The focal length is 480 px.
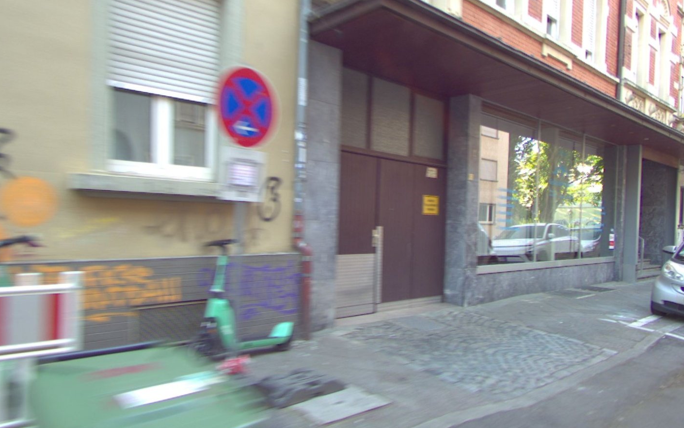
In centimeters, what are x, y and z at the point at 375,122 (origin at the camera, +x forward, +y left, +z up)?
(718, -48, 129)

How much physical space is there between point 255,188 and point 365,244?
2373 millimetres

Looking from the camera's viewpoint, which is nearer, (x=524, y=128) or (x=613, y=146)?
(x=524, y=128)

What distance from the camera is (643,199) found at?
1599 centimetres

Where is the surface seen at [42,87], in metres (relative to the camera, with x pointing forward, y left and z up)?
(3.75, 2.45, 1.00)

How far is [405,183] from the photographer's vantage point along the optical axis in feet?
24.9

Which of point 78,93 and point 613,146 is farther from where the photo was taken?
point 613,146

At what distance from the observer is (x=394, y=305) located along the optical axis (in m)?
7.44

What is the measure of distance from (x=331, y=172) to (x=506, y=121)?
5507 millimetres

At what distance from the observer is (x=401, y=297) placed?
298 inches

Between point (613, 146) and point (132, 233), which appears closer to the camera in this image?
point (132, 233)

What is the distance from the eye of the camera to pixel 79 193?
395cm

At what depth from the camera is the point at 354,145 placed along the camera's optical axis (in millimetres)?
6770

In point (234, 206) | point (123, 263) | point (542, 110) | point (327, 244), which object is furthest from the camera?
point (542, 110)

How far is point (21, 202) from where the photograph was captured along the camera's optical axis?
12.0ft

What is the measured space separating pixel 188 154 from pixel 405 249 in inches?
147

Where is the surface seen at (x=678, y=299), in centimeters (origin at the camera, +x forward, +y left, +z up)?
(816, -527, -130)

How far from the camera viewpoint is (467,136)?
8190 millimetres

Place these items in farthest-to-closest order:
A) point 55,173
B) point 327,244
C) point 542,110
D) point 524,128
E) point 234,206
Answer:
point 524,128, point 542,110, point 327,244, point 234,206, point 55,173

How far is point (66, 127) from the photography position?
388cm

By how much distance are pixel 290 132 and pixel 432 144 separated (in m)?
3.36

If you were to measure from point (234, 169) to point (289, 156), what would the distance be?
2.51ft

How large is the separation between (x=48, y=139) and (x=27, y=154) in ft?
0.69
